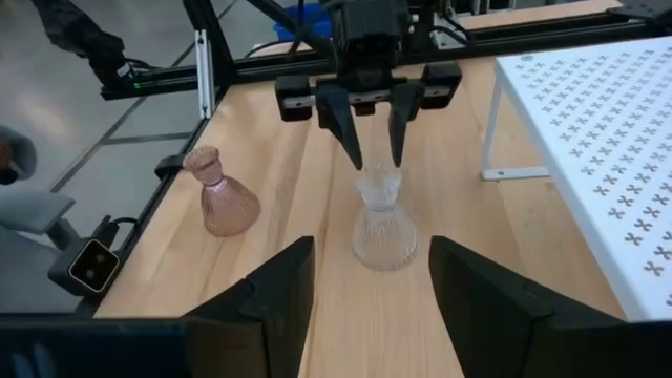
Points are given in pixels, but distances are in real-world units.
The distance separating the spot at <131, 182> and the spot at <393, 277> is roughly 190.1 cm.
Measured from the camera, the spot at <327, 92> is 30.9 cm away.
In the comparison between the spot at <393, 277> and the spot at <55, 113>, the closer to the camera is the spot at <393, 277>.
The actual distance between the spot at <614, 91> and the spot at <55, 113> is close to 333.6 cm.
